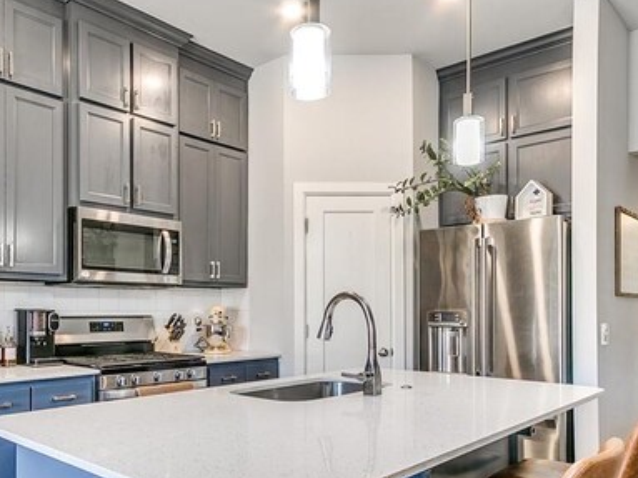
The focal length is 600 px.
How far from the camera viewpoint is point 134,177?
354cm

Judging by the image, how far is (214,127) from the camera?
4.20m

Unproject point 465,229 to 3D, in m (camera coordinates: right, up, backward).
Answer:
(0.92, 0.06, -3.96)

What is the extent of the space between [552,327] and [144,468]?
9.69ft

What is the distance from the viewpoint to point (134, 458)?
1.16m

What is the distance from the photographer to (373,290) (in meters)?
4.17

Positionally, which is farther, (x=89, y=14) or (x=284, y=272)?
(x=284, y=272)

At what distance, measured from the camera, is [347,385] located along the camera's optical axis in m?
2.40

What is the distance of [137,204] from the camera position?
356 centimetres

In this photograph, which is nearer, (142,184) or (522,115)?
(142,184)

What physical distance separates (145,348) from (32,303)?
817mm

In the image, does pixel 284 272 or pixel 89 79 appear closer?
pixel 89 79

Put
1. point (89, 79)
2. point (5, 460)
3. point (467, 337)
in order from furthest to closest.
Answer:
1. point (467, 337)
2. point (89, 79)
3. point (5, 460)

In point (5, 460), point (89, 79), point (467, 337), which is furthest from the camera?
point (467, 337)

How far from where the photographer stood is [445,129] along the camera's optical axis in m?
4.70

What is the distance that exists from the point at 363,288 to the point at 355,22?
1.72 m

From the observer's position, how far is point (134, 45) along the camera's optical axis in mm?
3576

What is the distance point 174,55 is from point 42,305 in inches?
70.2

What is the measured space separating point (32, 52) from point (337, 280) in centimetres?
235

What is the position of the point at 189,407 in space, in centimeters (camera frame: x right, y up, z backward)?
(-40, -52, -179)

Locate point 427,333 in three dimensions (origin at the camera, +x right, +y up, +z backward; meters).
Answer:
(0.71, -0.64, -4.11)

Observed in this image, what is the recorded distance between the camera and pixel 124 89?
3.50 m

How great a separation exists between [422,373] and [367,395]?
0.80 m
